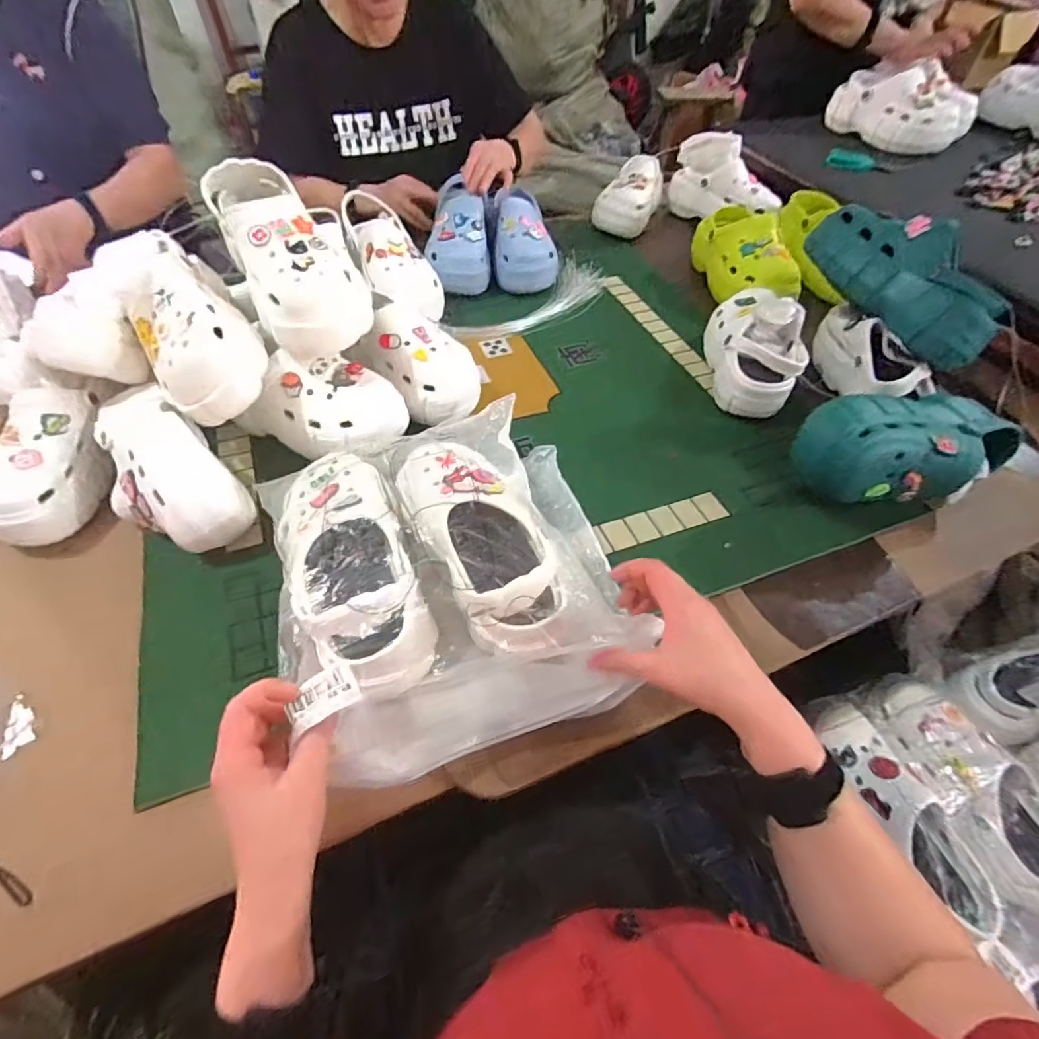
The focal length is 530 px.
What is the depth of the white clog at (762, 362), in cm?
73.9
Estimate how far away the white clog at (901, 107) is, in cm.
112.6
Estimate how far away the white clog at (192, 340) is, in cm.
57.0
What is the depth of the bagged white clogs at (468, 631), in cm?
49.8
